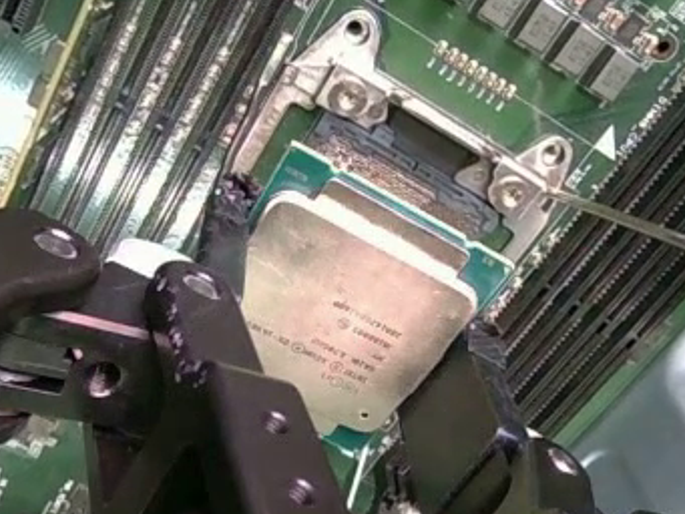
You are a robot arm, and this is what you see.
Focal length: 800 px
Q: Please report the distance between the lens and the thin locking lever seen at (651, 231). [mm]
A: 172mm
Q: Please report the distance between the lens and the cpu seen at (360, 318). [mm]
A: 145mm
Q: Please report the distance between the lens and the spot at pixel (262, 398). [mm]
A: 88mm
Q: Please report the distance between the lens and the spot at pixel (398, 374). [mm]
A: 151mm
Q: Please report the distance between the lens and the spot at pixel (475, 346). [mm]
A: 148mm
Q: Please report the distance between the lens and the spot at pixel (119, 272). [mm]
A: 117mm
